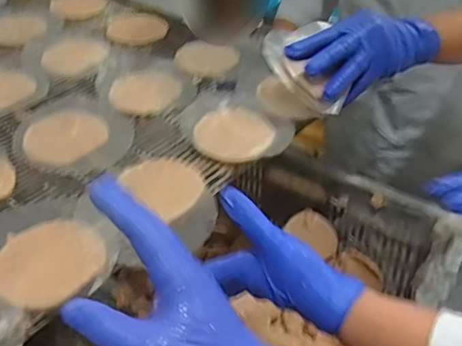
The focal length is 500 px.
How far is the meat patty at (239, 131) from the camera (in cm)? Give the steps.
Edges: (192, 134), (275, 134)
True span ≈ 8.7 cm
Span in pixels = 275 - 192 = 83 px
Depth = focal length · true span / span in pixels = 500 · 8.7 / 83 = 52.4 cm
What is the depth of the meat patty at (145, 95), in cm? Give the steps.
Edges: (108, 92), (181, 92)
True span ≈ 8.6 cm
Span in pixels = 181 - 108 = 73 px
Depth = focal length · true span / span in pixels = 500 · 8.6 / 73 = 58.9 cm
